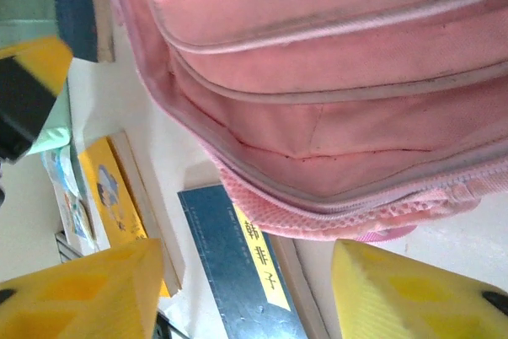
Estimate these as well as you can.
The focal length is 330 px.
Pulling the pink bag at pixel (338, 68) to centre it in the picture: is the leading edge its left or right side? left
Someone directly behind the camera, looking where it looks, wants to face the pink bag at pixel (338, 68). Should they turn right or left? right
